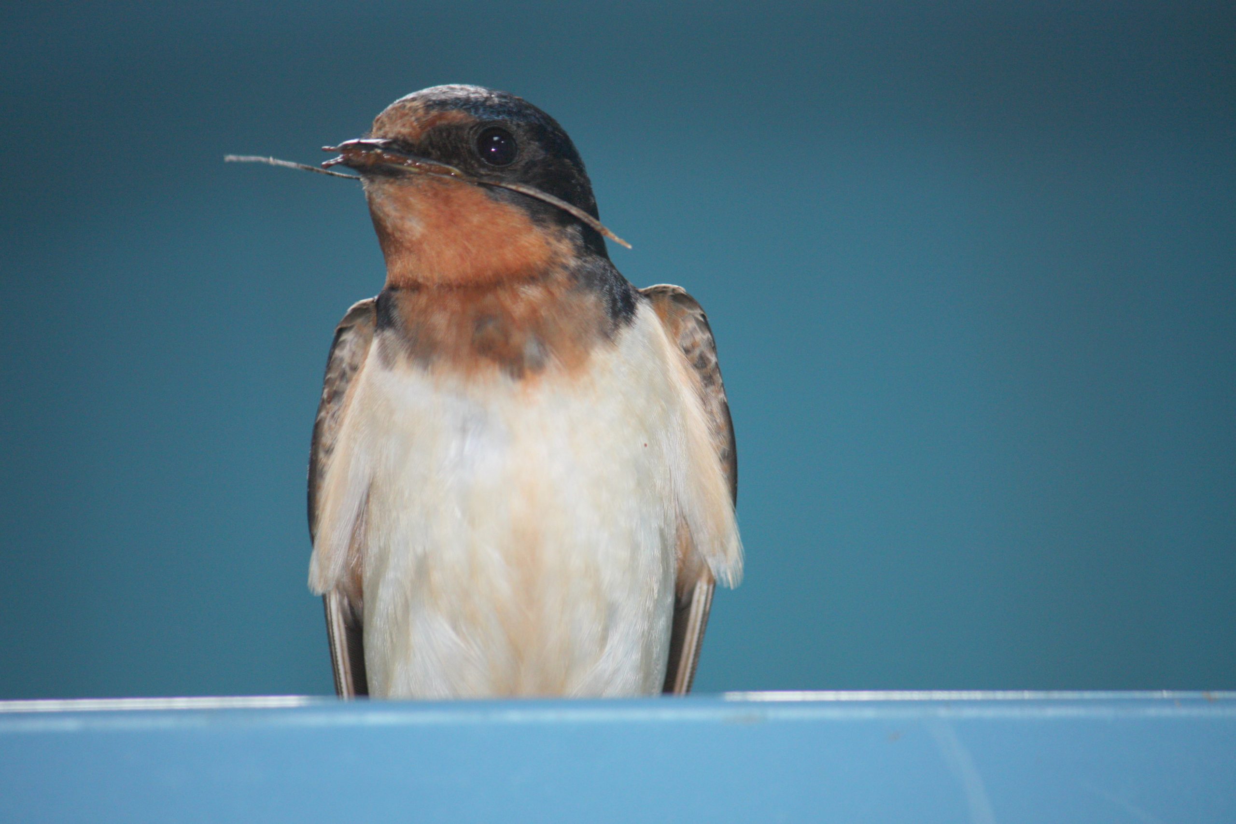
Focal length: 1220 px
Q: Judging by the image, how wide do you think the bird is?
A: roughly 4.6 centimeters
Q: What's the depth to the bird?
A: roughly 13.3 centimeters
